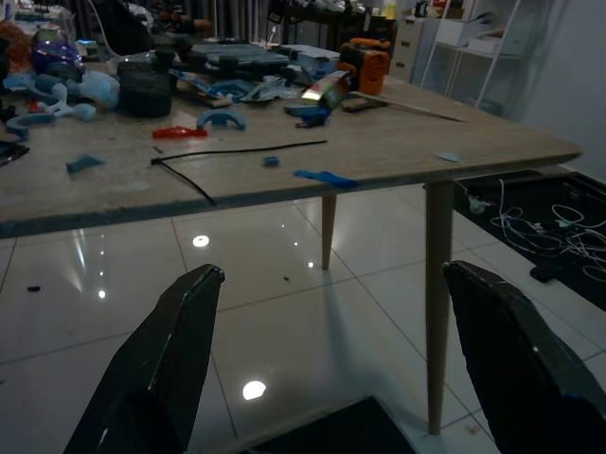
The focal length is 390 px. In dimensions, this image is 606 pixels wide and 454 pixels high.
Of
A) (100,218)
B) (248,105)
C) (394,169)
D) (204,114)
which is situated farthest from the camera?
(248,105)

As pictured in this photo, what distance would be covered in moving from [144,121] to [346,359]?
82.4 cm

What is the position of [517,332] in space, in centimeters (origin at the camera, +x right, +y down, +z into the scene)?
(4.1, 2.1, 7.6)

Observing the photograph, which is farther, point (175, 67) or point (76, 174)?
point (175, 67)

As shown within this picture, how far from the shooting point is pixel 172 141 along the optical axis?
0.47 meters

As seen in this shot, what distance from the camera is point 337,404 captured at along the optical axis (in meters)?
0.95

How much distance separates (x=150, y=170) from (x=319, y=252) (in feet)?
3.73

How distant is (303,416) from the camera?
3.021 feet

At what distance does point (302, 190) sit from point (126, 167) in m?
0.18

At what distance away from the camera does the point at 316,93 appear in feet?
2.08

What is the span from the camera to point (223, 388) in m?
0.98

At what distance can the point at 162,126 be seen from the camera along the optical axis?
513 millimetres

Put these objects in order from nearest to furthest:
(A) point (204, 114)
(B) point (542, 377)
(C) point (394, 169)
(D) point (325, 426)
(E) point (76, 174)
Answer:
(B) point (542, 377) → (E) point (76, 174) → (C) point (394, 169) → (A) point (204, 114) → (D) point (325, 426)

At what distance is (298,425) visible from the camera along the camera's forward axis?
2.956ft

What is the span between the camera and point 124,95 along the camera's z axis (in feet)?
1.72

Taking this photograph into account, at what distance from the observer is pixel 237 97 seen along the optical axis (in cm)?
63.6

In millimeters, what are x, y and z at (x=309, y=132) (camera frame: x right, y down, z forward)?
(2, -128, 531)

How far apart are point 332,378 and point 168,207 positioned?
816 millimetres

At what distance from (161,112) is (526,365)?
0.56 meters

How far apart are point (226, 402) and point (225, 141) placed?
716 mm

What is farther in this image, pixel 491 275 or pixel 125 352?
pixel 491 275

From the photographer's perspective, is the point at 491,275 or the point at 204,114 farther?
the point at 204,114

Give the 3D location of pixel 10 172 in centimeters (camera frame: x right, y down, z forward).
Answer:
(-28.8, -5.2, 37.2)
